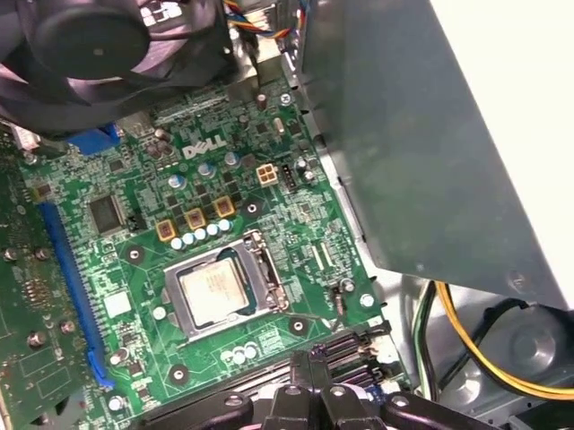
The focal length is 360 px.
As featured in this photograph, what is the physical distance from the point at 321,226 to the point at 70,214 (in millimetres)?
152

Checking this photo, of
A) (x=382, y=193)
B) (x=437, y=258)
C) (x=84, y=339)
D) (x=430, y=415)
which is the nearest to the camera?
(x=430, y=415)

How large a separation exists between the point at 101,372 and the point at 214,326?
0.210ft

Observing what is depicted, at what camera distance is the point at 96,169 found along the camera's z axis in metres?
0.216

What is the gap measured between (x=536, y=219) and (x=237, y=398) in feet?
0.290

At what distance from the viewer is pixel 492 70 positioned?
0.253 feet

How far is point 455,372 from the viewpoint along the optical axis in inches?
8.54

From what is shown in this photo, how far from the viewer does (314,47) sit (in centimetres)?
17.4

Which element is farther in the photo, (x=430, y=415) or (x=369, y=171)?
(x=369, y=171)

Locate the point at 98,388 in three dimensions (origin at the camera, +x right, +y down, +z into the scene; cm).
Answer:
(-10.9, 9.8, 20.5)

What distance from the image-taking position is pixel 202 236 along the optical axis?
0.207 metres

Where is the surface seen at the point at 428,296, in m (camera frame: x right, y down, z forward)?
(0.081, 0.044, 0.202)

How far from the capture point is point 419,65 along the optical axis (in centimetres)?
9.3

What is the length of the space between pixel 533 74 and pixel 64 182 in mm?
234

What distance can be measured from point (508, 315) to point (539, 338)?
0.078 feet

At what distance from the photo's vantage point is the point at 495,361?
0.221m

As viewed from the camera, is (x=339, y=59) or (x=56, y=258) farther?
(x=56, y=258)

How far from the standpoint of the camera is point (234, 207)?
0.700 ft

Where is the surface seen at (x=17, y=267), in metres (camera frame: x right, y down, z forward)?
(-0.127, 0.023, 0.167)

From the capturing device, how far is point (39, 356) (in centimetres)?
16.0

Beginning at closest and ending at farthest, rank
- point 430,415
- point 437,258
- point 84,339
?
point 430,415
point 437,258
point 84,339

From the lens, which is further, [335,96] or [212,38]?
[335,96]

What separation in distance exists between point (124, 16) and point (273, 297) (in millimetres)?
153
